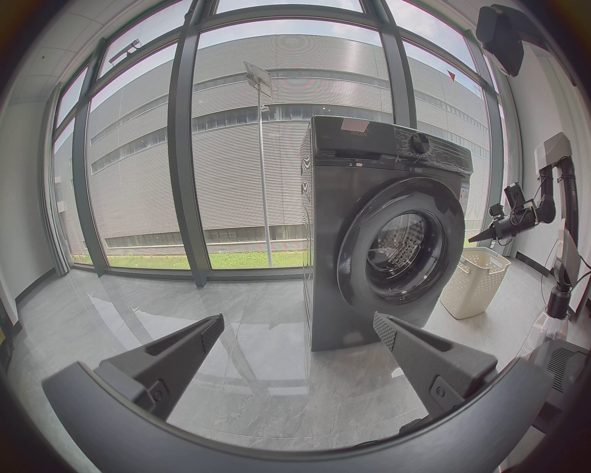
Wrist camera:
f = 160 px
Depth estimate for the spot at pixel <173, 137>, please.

~71.4 cm.

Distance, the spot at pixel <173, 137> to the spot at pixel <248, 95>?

~53.7 cm.

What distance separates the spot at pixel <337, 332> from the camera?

~54.4 cm.

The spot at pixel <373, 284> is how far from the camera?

~49.5 cm.

